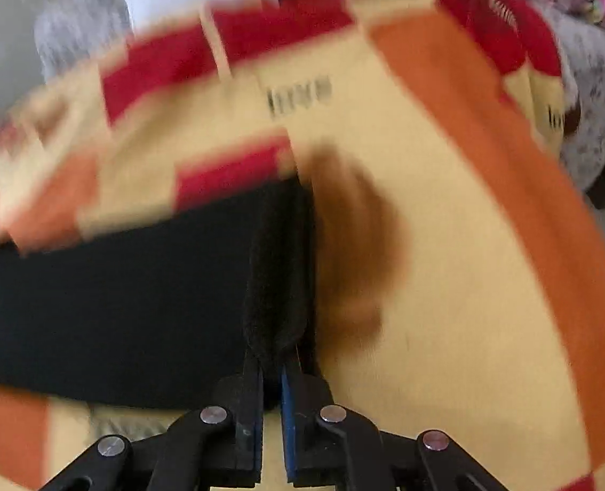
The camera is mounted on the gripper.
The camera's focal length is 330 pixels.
Looking at the spot at (288, 385) and the spot at (8, 381), the camera sits closer to the spot at (288, 385).
Measured from the camera, the spot at (388, 54) is 23.7 cm away.
Between the spot at (8, 381) and the black soft fabric pants at (90, 309), the distance is 10.3 cm.
In this image, the depth of the black soft fabric pants at (90, 309) is roughly 16.7 cm.
The camera sees the spot at (357, 15) at a depth of 25.1 cm.
